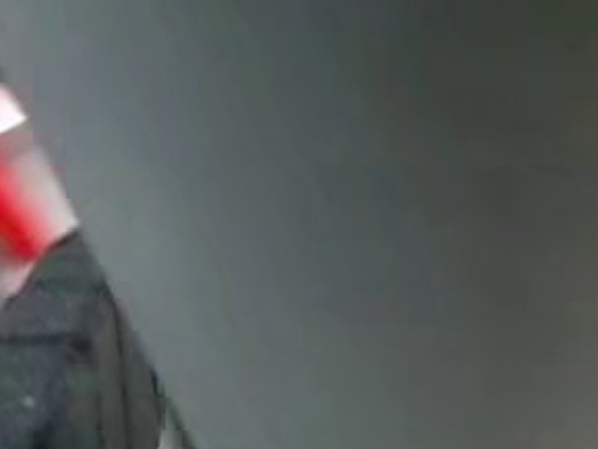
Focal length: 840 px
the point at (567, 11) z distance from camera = 1.5 inches
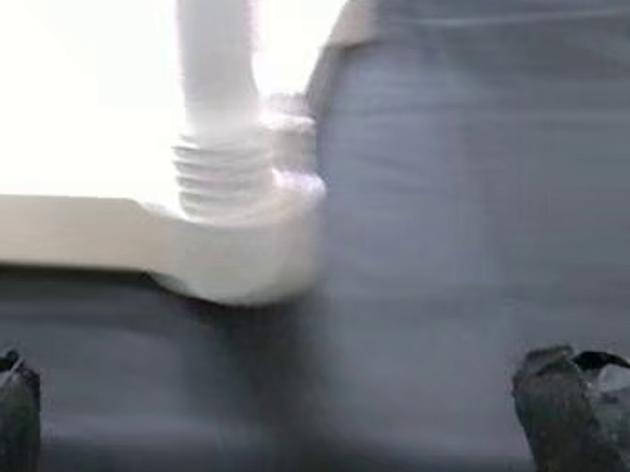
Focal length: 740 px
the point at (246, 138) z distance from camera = 10.2 inches
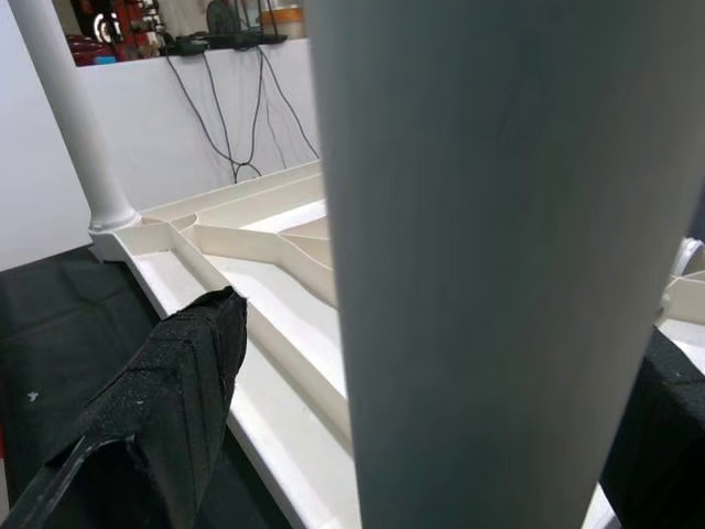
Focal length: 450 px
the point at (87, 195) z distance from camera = 17.2 inches
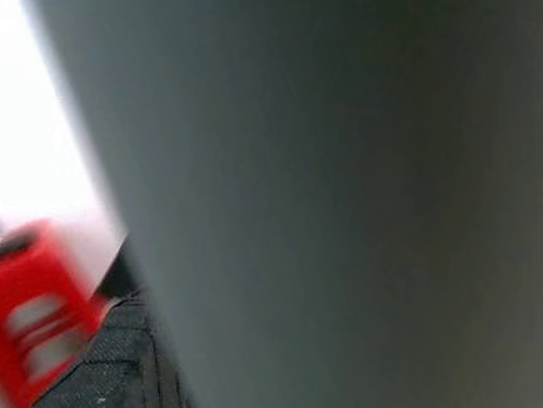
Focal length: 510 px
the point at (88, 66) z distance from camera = 1.8 inches
